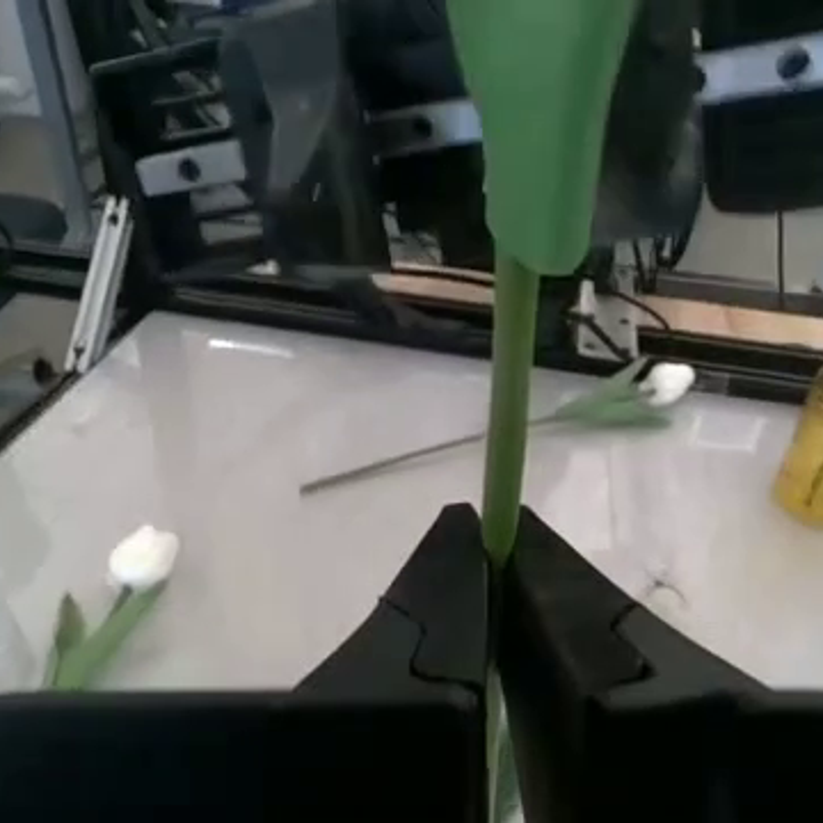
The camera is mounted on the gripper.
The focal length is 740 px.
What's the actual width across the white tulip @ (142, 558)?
Approximately 3.4cm.
